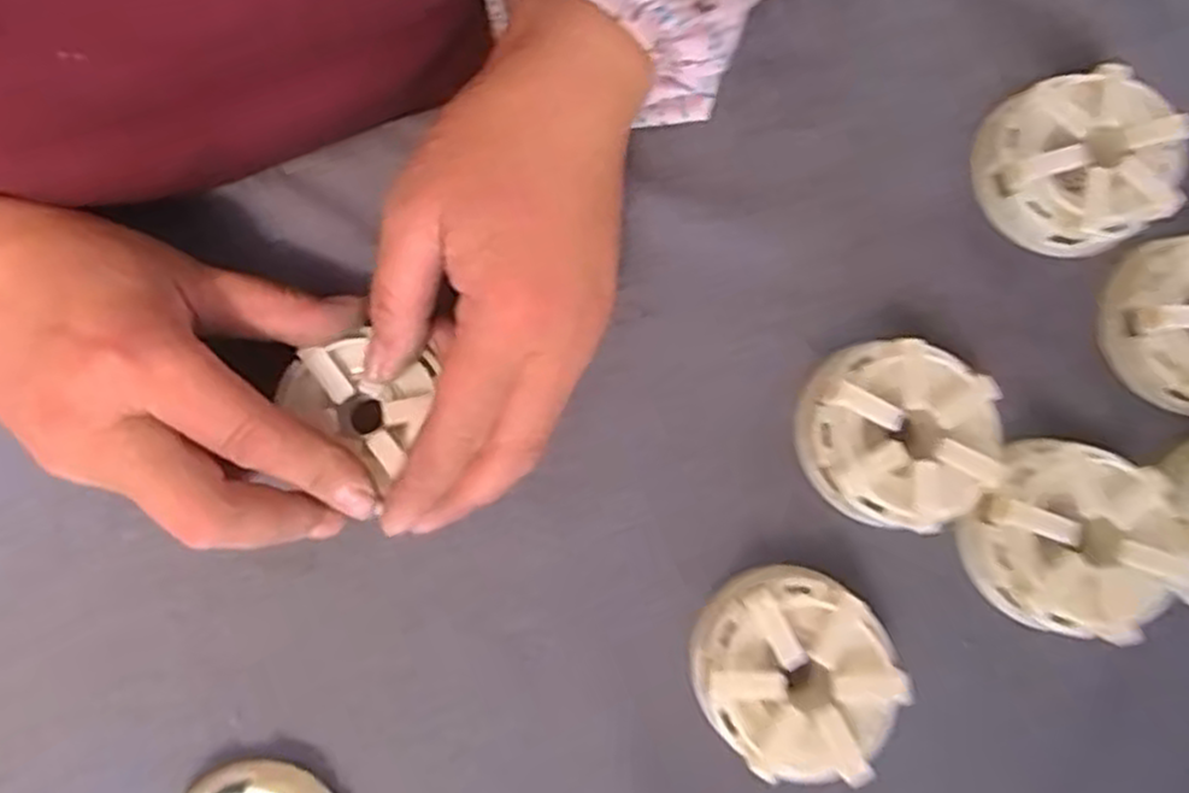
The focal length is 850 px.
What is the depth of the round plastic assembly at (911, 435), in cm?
30.6
